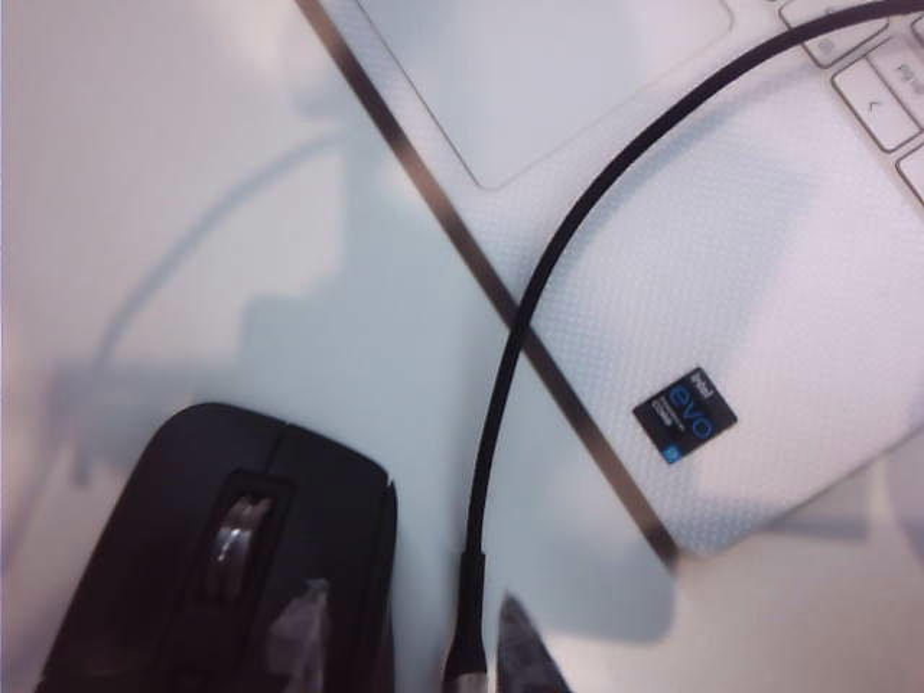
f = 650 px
Gripper needs to face the charger plug near (467, 656). What's the shift across and up/down in mm?
Answer: 8 mm right / 46 mm down.
How far must the end effector move forward until its tips are level with the charger plug near (467, 656) in mm?
Answer: 22 mm.
